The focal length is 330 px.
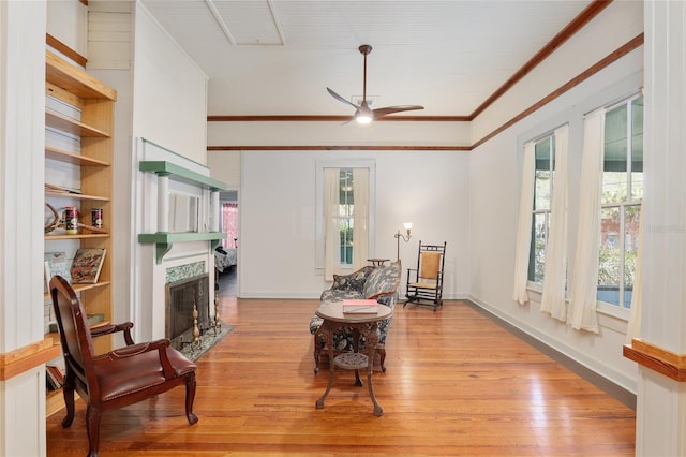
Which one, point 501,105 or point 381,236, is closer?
point 501,105

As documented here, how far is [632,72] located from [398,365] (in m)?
3.29

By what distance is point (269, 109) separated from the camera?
19.7 feet

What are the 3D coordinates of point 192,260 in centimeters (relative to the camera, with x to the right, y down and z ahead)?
(-182, 38, 401)

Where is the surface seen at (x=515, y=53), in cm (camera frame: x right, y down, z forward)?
(207, -211, 399)

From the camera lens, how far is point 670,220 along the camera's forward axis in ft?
4.10

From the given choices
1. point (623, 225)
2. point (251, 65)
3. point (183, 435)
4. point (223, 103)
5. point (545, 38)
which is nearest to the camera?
point (183, 435)

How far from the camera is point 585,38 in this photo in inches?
128

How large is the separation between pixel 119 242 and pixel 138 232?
178 mm

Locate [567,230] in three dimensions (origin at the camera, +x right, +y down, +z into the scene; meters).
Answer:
(2.38, 0.02, 3.51)

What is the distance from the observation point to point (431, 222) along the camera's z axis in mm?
6461

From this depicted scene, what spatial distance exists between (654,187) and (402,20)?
9.55 ft

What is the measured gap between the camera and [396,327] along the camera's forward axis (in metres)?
4.63

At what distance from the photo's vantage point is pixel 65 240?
9.18ft

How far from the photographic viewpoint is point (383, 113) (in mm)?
3982

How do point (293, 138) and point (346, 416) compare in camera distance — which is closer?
point (346, 416)

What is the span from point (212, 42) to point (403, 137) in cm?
374

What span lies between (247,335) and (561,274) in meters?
3.73

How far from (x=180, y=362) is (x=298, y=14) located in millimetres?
3307

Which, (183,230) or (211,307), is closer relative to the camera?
(183,230)

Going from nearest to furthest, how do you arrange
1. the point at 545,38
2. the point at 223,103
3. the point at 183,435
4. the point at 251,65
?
the point at 183,435
the point at 545,38
the point at 251,65
the point at 223,103

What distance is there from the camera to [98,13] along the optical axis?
3068mm

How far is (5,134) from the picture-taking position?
4.04ft
